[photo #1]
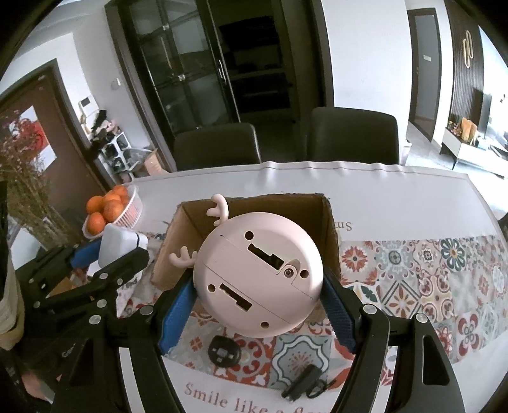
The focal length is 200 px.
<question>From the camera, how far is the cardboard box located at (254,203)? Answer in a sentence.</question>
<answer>The cardboard box located at (254,203) has a depth from the camera of 28.9 centimeters.</answer>
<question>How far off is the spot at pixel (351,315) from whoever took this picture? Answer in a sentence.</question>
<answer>In this image, the depth of the spot at pixel (351,315) is roughly 6.8 centimeters.</answer>
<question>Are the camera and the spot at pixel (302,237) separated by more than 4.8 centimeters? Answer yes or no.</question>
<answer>Yes</answer>
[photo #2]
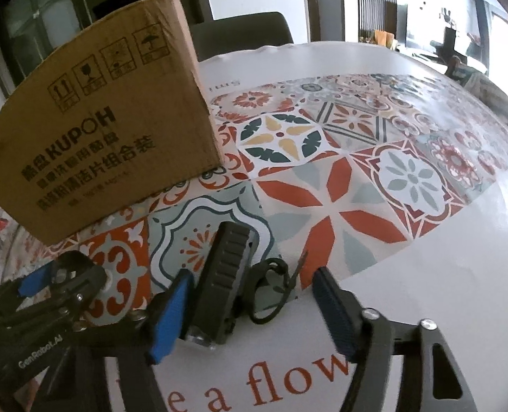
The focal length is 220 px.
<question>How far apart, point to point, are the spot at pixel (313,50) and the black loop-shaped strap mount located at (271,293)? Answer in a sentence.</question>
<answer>Measured in 3D, the distance from the spot at pixel (313,50) to the black loop-shaped strap mount located at (271,293) is 55.3 centimeters.</answer>
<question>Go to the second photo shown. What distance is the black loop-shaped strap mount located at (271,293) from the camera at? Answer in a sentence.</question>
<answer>The camera sees the black loop-shaped strap mount located at (271,293) at a depth of 11.9 centimeters.</answer>
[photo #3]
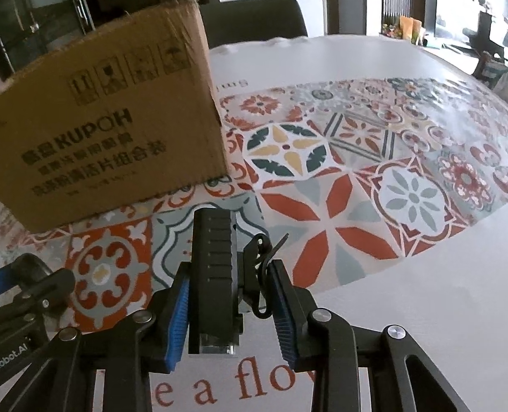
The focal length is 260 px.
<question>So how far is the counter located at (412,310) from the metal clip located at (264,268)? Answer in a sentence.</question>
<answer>The estimated distance from the metal clip located at (264,268) to the counter located at (412,310) is 11.5 centimeters.</answer>
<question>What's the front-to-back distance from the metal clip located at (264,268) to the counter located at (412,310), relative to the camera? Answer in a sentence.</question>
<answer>Relative to the camera, the counter located at (412,310) is deeper than the metal clip located at (264,268) by 2.2 centimeters.</answer>
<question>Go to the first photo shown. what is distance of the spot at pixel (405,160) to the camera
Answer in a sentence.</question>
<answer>From the look of it, the spot at pixel (405,160) is 147.0 centimeters from the camera.</answer>
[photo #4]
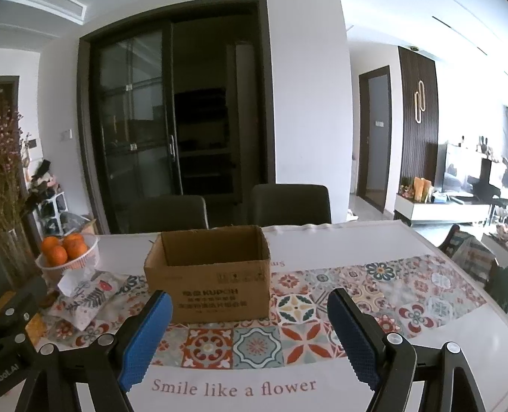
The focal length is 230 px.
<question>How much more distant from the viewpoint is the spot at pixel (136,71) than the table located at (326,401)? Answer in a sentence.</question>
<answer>The camera's distance to the spot at pixel (136,71) is greater than its distance to the table located at (326,401) by 119.1 centimeters.</answer>
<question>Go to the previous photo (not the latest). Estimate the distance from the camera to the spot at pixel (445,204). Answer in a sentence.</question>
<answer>Measured from the camera, the spot at pixel (445,204) is 19.0 centimeters away.</answer>
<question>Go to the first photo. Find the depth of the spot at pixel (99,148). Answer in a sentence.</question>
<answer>The camera is separated from the spot at pixel (99,148) by 136.4 centimeters.</answer>
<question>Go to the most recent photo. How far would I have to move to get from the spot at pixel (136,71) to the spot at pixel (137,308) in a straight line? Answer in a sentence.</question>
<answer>The vector from the spot at pixel (136,71) to the spot at pixel (137,308) has a length of 178.1 centimeters.</answer>
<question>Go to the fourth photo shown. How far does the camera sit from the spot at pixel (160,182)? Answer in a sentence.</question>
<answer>The spot at pixel (160,182) appears at a camera distance of 175.0 centimeters.</answer>
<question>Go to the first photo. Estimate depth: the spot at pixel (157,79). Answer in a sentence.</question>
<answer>The spot at pixel (157,79) sits 117.4 centimeters from the camera.</answer>
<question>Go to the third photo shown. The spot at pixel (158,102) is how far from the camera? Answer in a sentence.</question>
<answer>The distance from the camera to the spot at pixel (158,102) is 15.4 centimeters.</answer>
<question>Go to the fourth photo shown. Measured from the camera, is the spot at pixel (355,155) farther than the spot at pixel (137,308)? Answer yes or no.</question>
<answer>Yes</answer>
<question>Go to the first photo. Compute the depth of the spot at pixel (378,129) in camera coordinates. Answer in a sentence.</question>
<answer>Along the camera's viewing axis, the spot at pixel (378,129) is 58.7 centimeters out.</answer>
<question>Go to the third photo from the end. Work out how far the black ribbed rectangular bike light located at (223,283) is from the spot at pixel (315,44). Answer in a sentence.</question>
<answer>The vector from the black ribbed rectangular bike light located at (223,283) to the spot at pixel (315,44) has a length of 65.1 centimeters.</answer>
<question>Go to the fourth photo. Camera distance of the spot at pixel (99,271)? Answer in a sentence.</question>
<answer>The camera is separated from the spot at pixel (99,271) by 49.2 centimeters.</answer>
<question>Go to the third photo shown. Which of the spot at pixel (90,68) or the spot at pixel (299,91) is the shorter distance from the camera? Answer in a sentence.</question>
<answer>Between the spot at pixel (90,68) and the spot at pixel (299,91), the one that comes first in depth is the spot at pixel (90,68).</answer>
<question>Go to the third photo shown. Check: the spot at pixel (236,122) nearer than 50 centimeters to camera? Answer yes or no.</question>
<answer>Yes</answer>
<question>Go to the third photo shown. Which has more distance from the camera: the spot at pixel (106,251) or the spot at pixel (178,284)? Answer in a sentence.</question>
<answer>In terms of distance to the camera, between the spot at pixel (178,284) and the spot at pixel (106,251) the larger belongs to the spot at pixel (106,251).</answer>
